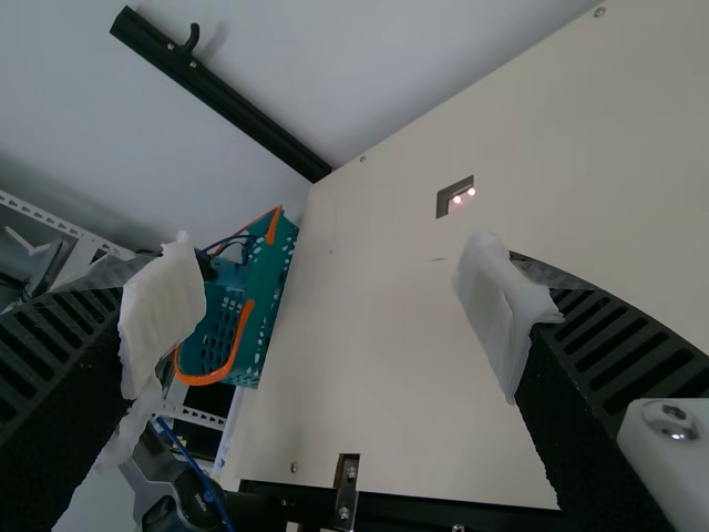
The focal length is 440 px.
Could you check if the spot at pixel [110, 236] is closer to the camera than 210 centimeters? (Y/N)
Y.
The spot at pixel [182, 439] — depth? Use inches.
Approximately 56.6 inches.
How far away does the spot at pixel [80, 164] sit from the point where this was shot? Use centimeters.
Approximately 112.4 centimeters.
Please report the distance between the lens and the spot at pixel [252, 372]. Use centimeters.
Approximately 80.3 centimeters.
